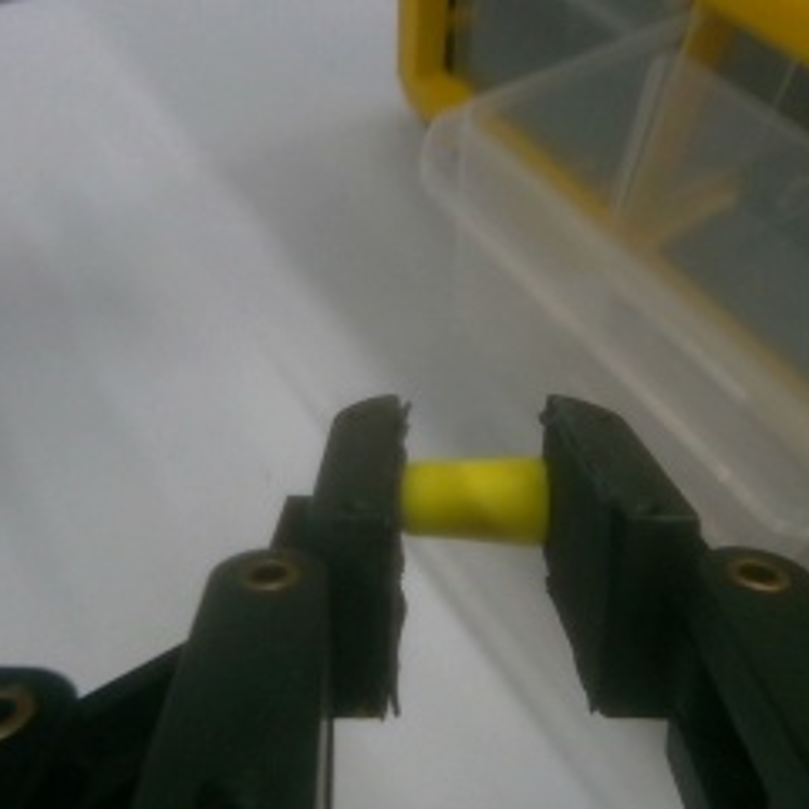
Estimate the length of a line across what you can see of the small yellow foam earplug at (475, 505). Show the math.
Real size ≈ 1.0 cm
Edges: (475, 460), (475, 537)
Apparent size = 537 − 460 = 77 px
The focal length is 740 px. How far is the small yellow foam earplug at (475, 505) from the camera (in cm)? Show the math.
Depth = focal length × real size / apparent size = 740 × 1.0 / 77 = 9.6 cm
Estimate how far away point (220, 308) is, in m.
0.269
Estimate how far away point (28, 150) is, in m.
0.317
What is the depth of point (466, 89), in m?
0.312
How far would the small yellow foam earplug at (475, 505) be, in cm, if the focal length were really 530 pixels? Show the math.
Depth = focal length × real size / apparent size = 530 × 1.0 / 77 = 6.9 cm
